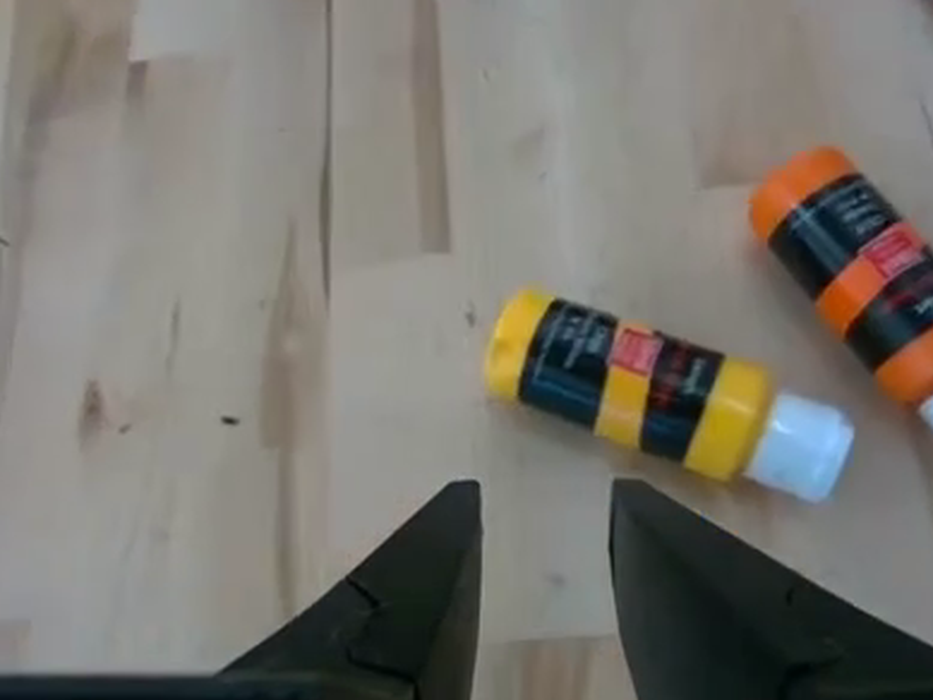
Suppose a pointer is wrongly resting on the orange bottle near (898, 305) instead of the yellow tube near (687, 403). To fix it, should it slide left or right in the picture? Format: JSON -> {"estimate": "left"}
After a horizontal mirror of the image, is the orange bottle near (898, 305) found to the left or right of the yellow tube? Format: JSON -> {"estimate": "left"}
